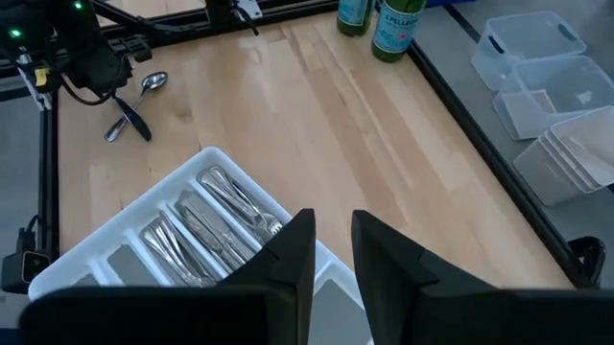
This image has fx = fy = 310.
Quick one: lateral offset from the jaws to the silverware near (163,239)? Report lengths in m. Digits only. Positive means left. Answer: +0.230
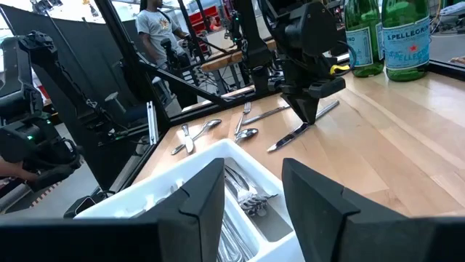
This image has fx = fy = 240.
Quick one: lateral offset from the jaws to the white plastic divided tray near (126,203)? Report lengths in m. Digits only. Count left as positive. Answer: +0.204
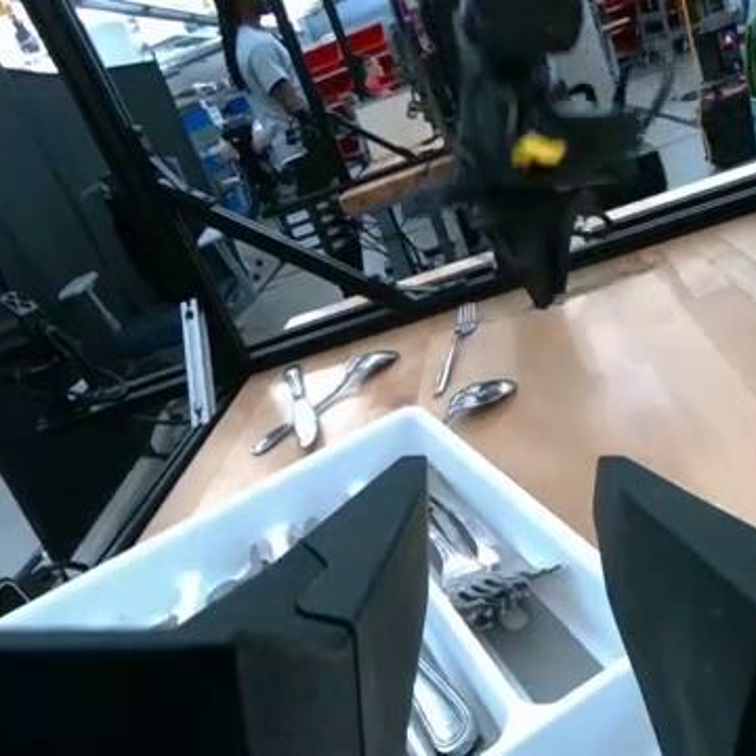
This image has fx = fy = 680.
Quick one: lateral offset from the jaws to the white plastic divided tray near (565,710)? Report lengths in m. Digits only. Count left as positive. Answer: -0.027
